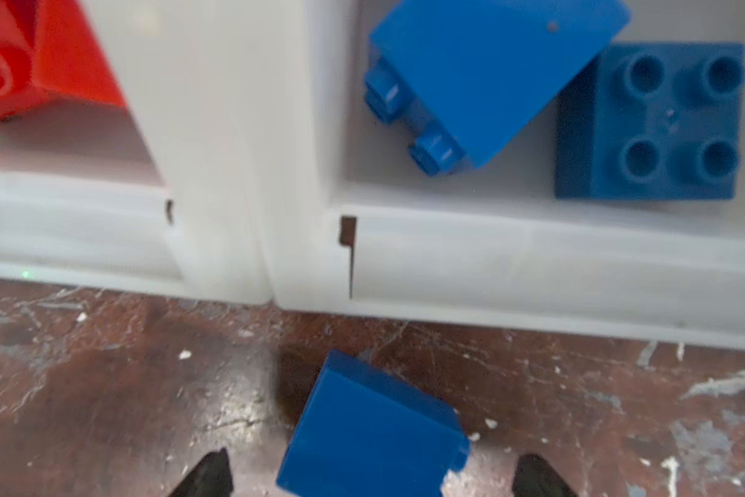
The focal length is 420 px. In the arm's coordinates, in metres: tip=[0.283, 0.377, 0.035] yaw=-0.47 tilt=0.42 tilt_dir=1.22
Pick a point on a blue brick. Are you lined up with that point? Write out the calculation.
Blue brick: at (652, 104)
Going straight down, the gripper lands at: (365, 446)
Offset right in the picture ≈ 0.063 m
Offset up in the picture ≈ 0.076 m
Picture right, in the arm's axes = (cos(yaw), sin(yaw)) = (cos(-0.47), sin(-0.47)) = (0.892, -0.453)
Picture up, in the arm's axes = (-sin(yaw), cos(yaw)) = (0.453, 0.892)
Move = offset right × picture right + offset up × picture up = 0.063 × (0.892, -0.453) + 0.076 × (0.453, 0.892) = (0.091, 0.039) m
Target = tip + move = (0.283, 0.377) + (0.091, 0.039) = (0.374, 0.416) m
Distance to move = √(0.091² + 0.039²) = 0.099 m
Lined up (within 0.02 m)? 0.099 ≥ 0.02, so no
